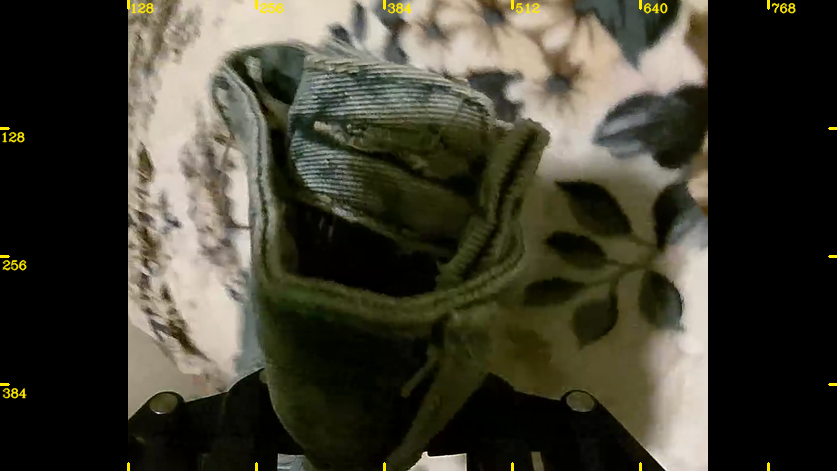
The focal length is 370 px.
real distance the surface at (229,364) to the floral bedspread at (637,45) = 55.3cm
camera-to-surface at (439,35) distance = 17.4cm
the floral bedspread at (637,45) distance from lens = 11.4cm
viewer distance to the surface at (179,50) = 40.9cm
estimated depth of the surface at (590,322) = 14.5cm
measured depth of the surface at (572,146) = 14.1cm
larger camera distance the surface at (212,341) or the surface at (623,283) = the surface at (212,341)
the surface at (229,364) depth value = 44.6cm
